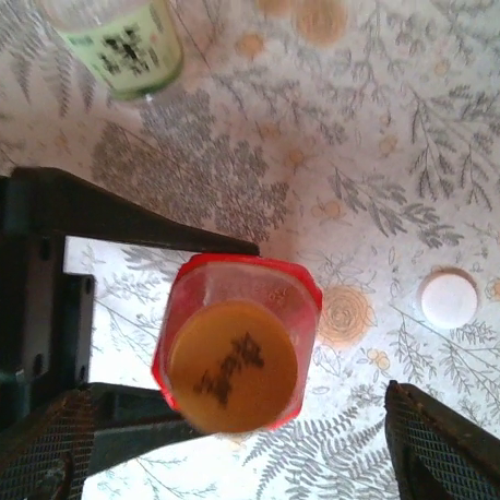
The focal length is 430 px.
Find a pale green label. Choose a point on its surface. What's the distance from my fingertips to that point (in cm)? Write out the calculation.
Where the fingertips would meet: at (238, 408), depth ≈ 9.6 cm
Pale green label: at (134, 51), depth ≈ 23.6 cm
Ahead = object depth - fingertip depth = 23.6 - 9.6 = 14.0 cm
Right of the fingertips ≈ -5.5 cm
Down from the fingertips ≈ -15.2 cm
Distance = √(ahead² + right² + down²) = √(14.0² + (-5.5)² + (-15.2)²) = 21.4 cm
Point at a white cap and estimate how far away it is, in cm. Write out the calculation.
Pixel: (448, 294)
Edge pixels: (419, 300), (477, 300)
Span in the image = 477 - 419 = 58 px
True span ≈ 4.1 cm
Depth = focal length × true span / span in the image = 430 × 4.1 / 58 = 30.4 cm
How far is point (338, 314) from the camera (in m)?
0.313
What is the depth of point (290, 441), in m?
0.314
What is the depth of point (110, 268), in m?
0.324
